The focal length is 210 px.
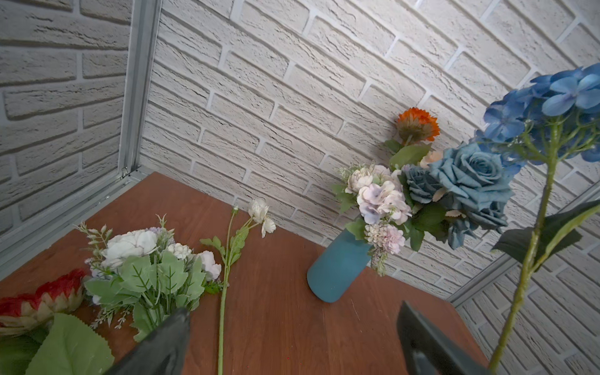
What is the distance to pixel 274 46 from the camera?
0.47 meters

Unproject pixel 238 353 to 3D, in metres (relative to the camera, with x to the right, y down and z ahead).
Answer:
(-0.094, 0.244, 0.349)

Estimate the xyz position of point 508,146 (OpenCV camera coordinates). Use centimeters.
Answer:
(31.1, -6.8, 30.6)

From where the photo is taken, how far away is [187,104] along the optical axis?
0.53 meters

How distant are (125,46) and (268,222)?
460 millimetres

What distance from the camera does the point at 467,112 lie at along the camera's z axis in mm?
520

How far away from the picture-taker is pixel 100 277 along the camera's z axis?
28.8 centimetres

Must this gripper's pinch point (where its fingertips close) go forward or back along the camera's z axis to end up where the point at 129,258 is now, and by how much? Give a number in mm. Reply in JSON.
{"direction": "forward", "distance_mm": 186}

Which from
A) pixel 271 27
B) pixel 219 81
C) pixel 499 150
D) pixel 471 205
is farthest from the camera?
pixel 219 81

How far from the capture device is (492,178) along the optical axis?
265mm

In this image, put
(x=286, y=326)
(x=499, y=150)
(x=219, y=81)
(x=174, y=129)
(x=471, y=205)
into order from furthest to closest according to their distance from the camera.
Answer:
1. (x=174, y=129)
2. (x=219, y=81)
3. (x=286, y=326)
4. (x=499, y=150)
5. (x=471, y=205)

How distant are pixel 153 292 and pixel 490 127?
54.1cm

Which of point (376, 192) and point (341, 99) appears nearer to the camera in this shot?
point (376, 192)

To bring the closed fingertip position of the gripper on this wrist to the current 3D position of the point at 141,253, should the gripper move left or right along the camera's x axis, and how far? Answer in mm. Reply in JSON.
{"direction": "left", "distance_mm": 210}

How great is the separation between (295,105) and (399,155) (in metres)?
0.27

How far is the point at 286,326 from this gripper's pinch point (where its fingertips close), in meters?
0.38

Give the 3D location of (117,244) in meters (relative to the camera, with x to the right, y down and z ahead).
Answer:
(-0.231, 0.060, 0.273)

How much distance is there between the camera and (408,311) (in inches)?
3.35

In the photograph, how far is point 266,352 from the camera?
0.37m

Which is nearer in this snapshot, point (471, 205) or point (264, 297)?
point (471, 205)

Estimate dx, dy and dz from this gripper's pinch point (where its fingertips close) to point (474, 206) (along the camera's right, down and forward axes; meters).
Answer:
(0.231, -0.038, 0.176)

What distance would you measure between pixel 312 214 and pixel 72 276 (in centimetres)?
53.0

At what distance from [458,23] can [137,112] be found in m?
0.73

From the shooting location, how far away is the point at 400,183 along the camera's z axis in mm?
362

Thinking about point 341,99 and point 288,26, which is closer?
point 288,26

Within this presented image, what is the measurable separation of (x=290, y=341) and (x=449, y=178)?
0.38m

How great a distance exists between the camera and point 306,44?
0.46 metres
